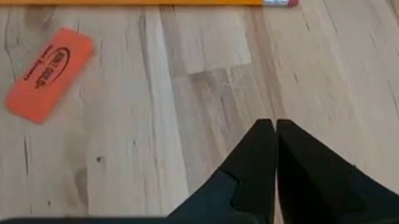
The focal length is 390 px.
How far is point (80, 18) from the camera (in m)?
0.214
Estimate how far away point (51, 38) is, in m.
0.207
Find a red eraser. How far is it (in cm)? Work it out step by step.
Location: (47, 73)
Edge pixels: (19, 115), (80, 32)
Span in the image = √((80 - 19)² + (115 - 32)²) = 103 px
True span ≈ 5.0 cm
Distance = focal length × true span / span in the image = 390 × 5.0 / 103 = 18.9 cm
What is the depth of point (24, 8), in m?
0.216
